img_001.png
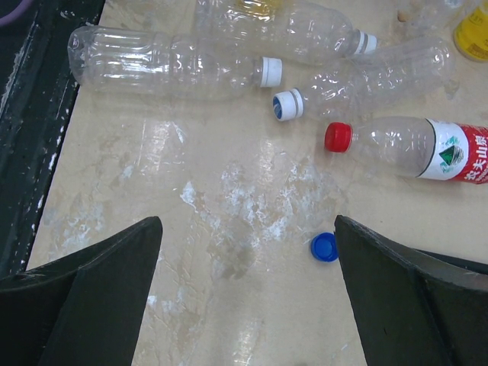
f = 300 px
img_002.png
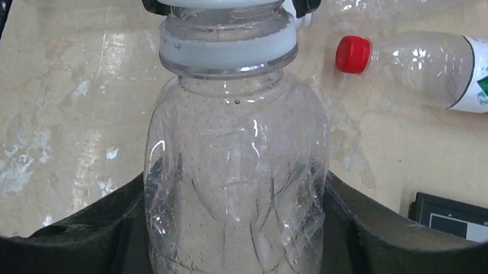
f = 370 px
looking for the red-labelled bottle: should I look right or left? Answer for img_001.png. right
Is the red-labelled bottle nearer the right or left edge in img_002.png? right
